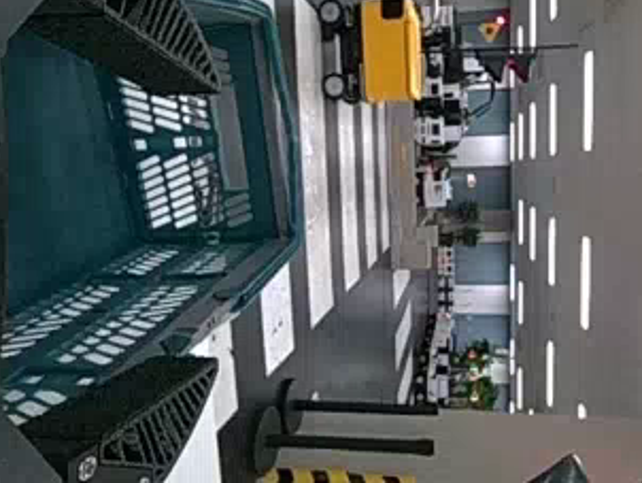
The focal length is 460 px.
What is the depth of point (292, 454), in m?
2.491
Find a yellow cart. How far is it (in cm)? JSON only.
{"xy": [377, 26], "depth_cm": 332.7}
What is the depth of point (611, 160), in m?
5.081
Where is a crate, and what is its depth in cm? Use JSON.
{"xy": [154, 179], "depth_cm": 40.5}
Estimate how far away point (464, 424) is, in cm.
282.9
